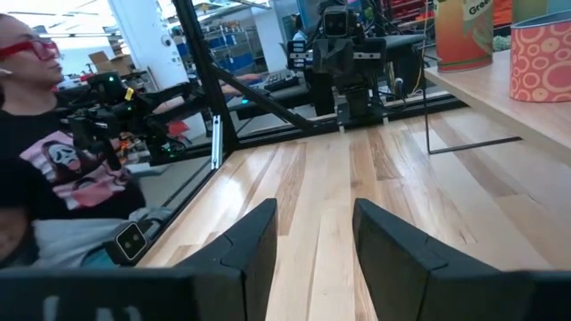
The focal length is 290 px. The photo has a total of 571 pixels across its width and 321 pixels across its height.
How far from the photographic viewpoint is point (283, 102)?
1.133 m

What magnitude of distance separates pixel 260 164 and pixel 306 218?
0.932 feet

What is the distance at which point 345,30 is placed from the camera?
53.9 centimetres

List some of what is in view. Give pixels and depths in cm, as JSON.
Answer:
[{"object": "table", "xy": [308, 205], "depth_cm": 46.0}]

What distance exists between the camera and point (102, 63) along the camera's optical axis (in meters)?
3.860

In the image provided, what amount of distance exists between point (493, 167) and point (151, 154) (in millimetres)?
886

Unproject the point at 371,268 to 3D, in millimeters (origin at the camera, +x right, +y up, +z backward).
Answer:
(25, -32, -87)

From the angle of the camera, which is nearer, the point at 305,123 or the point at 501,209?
the point at 501,209

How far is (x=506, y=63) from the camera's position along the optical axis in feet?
1.165

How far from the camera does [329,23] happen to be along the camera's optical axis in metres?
0.542

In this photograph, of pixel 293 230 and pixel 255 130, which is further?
pixel 255 130

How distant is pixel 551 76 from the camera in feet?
0.696

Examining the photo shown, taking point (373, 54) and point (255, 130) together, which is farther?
point (255, 130)

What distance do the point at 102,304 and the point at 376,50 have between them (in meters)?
0.563

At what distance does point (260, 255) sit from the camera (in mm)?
74

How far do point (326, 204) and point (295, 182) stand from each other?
11.0cm

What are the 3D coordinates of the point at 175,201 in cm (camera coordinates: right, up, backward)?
(-23.9, -8.0, -60.7)

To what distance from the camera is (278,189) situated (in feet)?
1.771
